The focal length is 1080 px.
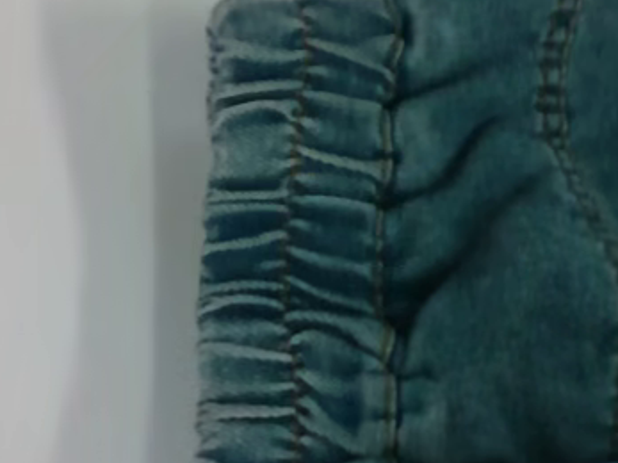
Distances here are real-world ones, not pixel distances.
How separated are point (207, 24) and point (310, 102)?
0.107 ft

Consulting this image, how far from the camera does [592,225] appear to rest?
0.261m

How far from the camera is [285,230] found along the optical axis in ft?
0.756

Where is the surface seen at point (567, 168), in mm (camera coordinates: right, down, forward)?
(65, -16, 270)

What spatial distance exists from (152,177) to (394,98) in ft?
0.186

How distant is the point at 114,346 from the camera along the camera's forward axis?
0.722 ft

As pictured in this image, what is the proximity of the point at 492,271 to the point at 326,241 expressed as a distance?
1.56 inches

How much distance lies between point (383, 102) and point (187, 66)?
4.4 cm

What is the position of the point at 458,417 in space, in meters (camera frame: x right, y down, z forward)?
(0.032, 0.041, 0.232)

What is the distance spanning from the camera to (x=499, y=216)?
0.825 feet

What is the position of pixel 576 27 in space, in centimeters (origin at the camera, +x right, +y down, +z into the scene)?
(6.9, -5.3, 27.9)

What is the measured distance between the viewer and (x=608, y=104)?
283 mm

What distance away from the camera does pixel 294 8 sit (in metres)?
0.238

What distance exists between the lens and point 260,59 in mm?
232

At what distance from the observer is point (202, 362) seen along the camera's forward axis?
0.721 ft

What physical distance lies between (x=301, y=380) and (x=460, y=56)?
0.290 ft

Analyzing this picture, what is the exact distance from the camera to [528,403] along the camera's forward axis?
0.240 m

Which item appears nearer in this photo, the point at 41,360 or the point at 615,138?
the point at 41,360
